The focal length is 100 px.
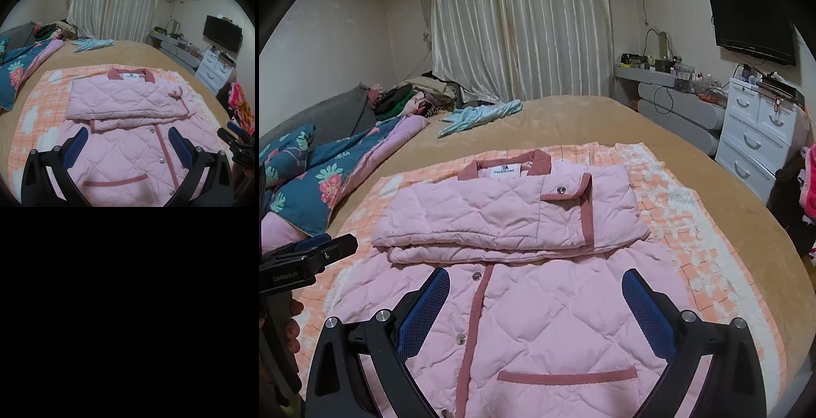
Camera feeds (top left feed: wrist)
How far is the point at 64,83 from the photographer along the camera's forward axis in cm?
42.0

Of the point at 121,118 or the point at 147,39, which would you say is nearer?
the point at 121,118

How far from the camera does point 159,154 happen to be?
0.225 meters

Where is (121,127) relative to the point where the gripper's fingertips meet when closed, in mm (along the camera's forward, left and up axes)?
(149, 15, -42)

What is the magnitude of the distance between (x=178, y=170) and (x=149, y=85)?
0.309 metres

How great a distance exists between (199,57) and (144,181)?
186.3cm

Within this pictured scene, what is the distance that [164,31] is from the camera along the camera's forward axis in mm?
2160

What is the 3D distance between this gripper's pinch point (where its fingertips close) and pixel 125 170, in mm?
135

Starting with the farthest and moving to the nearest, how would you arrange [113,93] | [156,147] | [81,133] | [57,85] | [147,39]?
[147,39]
[57,85]
[113,93]
[156,147]
[81,133]

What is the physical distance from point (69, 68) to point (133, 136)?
587mm

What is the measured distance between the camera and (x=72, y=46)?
950 mm

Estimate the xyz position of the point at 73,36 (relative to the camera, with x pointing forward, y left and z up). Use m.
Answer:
(1.641, 1.230, 1.507)

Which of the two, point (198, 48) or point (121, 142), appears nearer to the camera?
point (121, 142)

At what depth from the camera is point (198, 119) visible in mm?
334

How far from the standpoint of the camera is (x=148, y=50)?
1099 millimetres

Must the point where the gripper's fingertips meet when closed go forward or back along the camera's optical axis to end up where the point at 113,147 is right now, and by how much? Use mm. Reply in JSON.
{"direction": "forward", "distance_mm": 97}

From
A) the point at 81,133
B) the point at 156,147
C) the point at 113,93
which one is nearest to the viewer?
the point at 81,133

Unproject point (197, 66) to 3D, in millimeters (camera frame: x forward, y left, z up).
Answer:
(1229, -1147, 582)

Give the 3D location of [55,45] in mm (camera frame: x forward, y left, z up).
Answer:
(789, 857, 662)

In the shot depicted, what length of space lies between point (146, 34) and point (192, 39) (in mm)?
1350

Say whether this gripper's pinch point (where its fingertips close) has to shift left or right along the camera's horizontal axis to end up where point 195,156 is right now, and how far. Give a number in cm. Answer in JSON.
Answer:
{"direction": "right", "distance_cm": 5.6}

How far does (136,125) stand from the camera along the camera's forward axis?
282 mm

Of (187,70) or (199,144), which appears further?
(187,70)

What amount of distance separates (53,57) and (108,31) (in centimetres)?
198.6

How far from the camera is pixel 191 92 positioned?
1.748 feet

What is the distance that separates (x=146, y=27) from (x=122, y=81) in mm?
2726

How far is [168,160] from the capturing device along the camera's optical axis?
214mm
